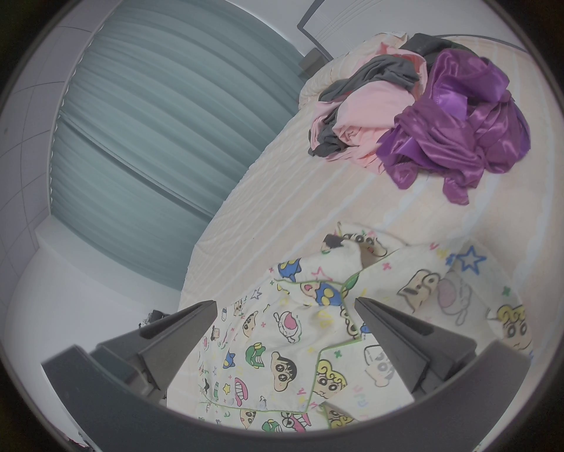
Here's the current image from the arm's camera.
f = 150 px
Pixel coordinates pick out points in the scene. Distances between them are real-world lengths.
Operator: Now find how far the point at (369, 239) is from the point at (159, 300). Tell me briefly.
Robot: approx 2705mm
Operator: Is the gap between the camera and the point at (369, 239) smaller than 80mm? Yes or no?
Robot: No.
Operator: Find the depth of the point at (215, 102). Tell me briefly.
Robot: Around 955mm.
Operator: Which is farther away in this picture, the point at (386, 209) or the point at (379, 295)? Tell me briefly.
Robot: the point at (386, 209)
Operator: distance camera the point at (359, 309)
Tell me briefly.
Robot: I'd say 82mm.
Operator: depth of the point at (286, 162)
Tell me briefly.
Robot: Close to 525mm.
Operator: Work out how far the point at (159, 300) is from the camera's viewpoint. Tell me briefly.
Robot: Depth: 1742mm.
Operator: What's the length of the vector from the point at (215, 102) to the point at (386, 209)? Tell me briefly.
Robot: The distance is about 1411mm.
